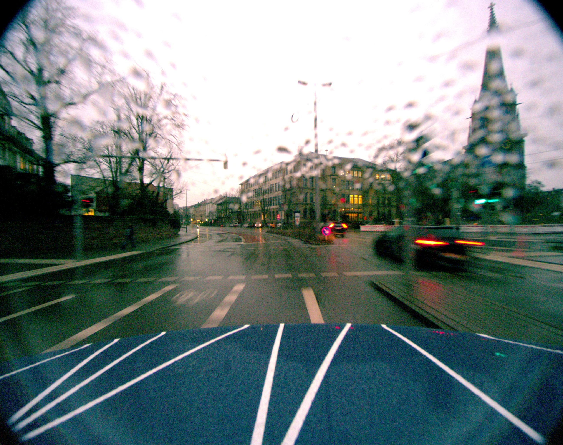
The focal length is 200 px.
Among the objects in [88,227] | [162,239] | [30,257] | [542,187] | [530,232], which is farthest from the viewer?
[542,187]

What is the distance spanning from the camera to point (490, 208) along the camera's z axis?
664 inches

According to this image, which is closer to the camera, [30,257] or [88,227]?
[30,257]

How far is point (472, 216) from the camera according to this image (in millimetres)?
76289

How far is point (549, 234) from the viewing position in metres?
22.9

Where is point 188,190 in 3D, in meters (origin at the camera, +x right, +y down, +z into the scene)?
(-18.91, -6.94, 39.76)

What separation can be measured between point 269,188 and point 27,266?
50.3 meters

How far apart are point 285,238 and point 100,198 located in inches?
1631

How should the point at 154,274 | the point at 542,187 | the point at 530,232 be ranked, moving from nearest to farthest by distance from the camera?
the point at 154,274
the point at 530,232
the point at 542,187

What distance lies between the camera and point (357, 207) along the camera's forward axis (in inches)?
2512

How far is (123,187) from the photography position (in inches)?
631

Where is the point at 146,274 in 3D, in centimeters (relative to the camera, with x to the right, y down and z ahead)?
(-500, 183, 729)

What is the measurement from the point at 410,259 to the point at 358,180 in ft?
214

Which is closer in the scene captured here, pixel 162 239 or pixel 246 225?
pixel 162 239

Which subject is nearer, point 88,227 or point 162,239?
point 88,227

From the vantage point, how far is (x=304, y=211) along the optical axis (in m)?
65.4

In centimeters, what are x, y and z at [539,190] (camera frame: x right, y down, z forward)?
(7734, -1019, 5943)

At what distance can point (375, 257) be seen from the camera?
911 cm

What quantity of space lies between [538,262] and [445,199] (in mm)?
49630

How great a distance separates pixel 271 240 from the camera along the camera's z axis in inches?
757

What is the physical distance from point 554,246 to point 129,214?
3563 centimetres

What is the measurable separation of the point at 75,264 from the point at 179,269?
6.22 m

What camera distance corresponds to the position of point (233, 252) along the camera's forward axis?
12278mm
